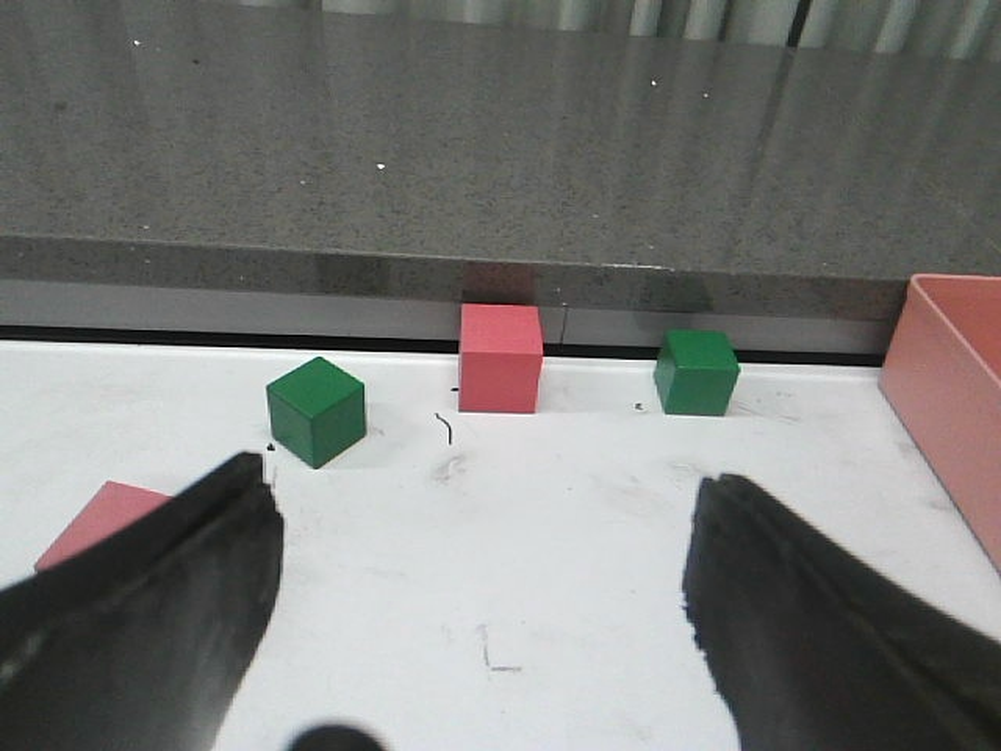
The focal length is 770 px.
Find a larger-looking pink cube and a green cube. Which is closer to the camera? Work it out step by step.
Larger-looking pink cube: at (502, 335), depth ≈ 56.2 cm
Green cube: at (315, 402), depth ≈ 50.7 cm
Comparison: 50.7 < 56.2
Closer to the camera: green cube
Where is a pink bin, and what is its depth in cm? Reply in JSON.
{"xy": [940, 379], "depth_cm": 55.5}
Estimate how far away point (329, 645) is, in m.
0.422
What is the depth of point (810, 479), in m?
0.554
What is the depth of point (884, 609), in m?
0.076
